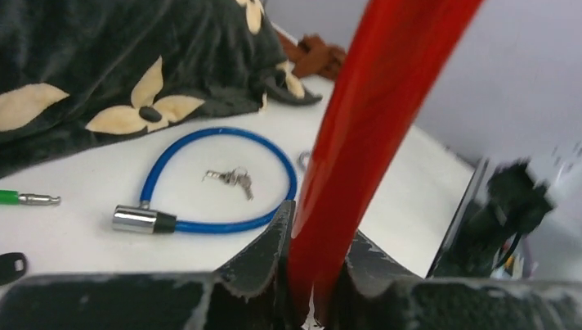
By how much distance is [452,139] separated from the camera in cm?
84.4

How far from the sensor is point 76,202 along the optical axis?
38.4 cm

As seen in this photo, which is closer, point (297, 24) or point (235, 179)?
point (235, 179)

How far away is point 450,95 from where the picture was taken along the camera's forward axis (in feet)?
2.642

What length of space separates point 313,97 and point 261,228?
33.2 cm

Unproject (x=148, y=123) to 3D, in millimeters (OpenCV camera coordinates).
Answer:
(-189, -56, 484)

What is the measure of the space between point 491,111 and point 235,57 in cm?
58.1

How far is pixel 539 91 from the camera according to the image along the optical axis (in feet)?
2.290

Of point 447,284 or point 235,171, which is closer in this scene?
point 447,284

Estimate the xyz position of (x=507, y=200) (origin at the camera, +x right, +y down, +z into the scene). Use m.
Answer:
(0.319, 0.052, 0.496)

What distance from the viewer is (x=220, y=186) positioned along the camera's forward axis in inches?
18.48

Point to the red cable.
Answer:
[374, 102]

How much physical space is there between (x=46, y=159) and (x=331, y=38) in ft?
2.363

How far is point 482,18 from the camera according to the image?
2.320ft

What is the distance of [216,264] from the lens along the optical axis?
391 millimetres

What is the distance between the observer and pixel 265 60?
2.072ft

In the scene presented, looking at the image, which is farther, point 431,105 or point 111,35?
point 431,105

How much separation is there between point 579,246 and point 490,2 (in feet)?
1.791
